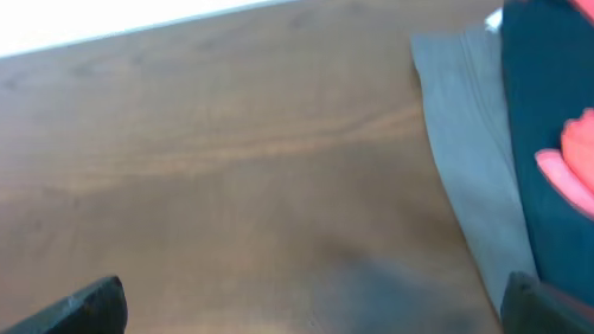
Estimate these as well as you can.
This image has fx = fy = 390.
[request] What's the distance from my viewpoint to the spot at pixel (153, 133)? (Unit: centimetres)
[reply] It's about 45.2 centimetres away.
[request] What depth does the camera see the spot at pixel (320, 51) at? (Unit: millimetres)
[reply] I'd say 499 millimetres.
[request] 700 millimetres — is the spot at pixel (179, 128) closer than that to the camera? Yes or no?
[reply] Yes
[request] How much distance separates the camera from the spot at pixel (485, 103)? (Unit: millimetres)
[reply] Roughly 370 millimetres from the viewpoint.
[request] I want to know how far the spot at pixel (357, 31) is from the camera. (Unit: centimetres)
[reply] The spot at pixel (357, 31) sits about 51.5 centimetres away.
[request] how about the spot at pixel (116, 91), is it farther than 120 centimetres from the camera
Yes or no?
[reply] No
